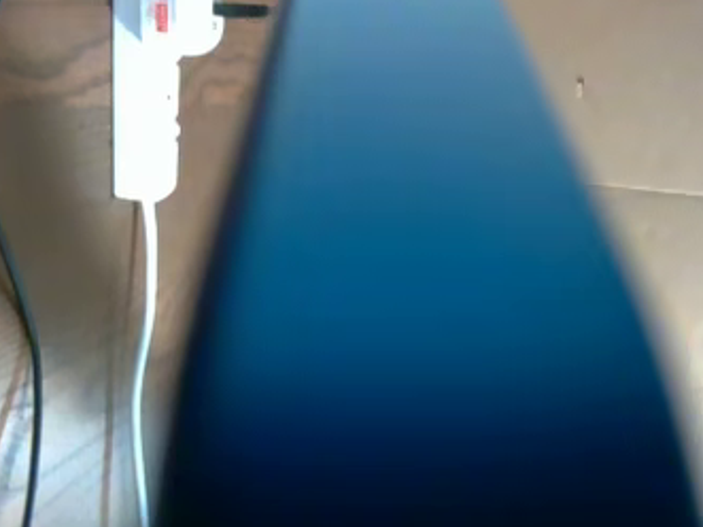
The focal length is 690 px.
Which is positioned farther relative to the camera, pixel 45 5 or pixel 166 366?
pixel 166 366

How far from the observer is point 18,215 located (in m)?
0.382

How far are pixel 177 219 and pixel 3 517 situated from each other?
283mm

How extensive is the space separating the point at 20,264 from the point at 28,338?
47 millimetres

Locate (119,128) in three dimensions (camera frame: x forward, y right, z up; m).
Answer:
(0.476, -0.159, 0.092)

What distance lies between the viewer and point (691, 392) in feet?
2.831

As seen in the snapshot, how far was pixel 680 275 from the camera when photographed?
2.746 feet

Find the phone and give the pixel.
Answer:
(434, 330)

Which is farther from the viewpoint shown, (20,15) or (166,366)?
(166,366)

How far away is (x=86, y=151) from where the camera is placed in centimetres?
44.7

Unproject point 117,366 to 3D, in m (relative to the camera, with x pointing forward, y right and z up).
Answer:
(0.524, -0.178, -0.079)

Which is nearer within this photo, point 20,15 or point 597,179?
point 20,15

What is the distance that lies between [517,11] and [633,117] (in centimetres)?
18.5

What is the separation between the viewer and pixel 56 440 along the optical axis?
447mm

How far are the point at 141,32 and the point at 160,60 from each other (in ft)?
0.158

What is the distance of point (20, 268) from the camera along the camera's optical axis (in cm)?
38.9

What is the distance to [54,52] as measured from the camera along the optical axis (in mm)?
402

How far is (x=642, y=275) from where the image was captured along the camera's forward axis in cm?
84.7
